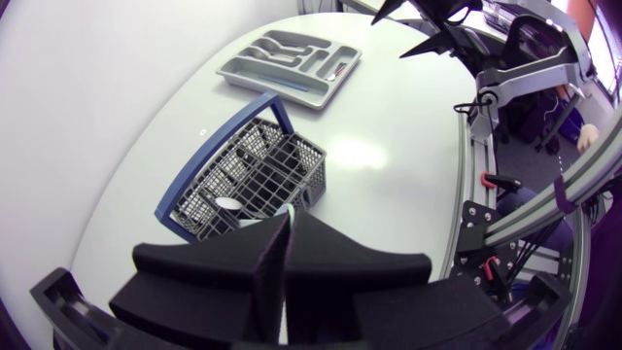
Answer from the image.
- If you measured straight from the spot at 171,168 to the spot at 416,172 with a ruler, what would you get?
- Approximately 56.9 centimeters.
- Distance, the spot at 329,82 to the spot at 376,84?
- Approximately 13.7 centimeters.
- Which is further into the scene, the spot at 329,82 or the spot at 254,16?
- The spot at 254,16.
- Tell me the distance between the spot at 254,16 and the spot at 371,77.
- Approximately 72.7 centimeters.
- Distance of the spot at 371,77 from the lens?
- Approximately 56.8 centimeters.
